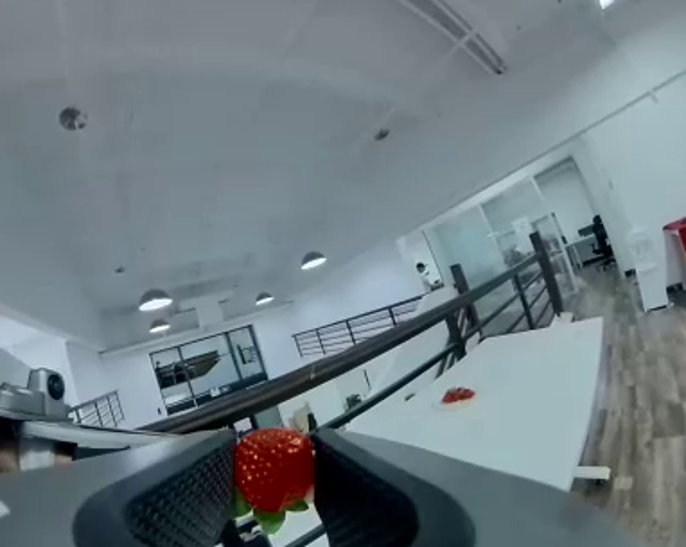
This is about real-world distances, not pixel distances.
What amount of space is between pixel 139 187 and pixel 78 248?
1738 millimetres

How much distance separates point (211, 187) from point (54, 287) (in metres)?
3.854

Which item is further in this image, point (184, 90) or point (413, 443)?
point (184, 90)

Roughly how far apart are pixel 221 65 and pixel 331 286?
5444 mm

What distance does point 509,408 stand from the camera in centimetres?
66.4

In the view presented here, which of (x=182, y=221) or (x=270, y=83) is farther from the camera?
(x=182, y=221)

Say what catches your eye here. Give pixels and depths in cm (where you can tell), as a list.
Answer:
- red strawberry (277,472)
- plate (451,402): 80.1 cm

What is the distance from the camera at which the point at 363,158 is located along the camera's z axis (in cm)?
461.3

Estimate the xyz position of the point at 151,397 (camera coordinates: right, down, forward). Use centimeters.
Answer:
(-499.7, 330.4, 555.1)

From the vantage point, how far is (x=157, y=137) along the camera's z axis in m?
2.419

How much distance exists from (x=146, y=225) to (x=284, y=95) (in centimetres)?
287.1

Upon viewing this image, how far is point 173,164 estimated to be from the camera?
2866 mm

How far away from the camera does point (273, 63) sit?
2343mm

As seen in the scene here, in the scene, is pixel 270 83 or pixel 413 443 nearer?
pixel 413 443

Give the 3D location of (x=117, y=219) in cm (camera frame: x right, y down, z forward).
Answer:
(-326.5, -89.5, 311.3)

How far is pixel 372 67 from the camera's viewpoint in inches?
112.80

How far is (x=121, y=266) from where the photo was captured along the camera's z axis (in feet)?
13.401

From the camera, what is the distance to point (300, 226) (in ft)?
19.611
